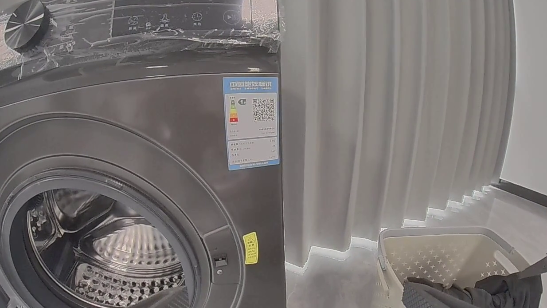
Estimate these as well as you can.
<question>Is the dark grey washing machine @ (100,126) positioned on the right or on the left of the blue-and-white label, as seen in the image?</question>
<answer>left</answer>
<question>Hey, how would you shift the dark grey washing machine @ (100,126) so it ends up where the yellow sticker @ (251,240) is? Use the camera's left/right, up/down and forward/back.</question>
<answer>15.3 centimetres right, 14.6 centimetres down, 11.0 centimetres forward</answer>
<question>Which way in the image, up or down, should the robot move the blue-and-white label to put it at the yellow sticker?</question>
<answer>down</answer>
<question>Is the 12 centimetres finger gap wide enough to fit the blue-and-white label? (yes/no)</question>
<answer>yes</answer>
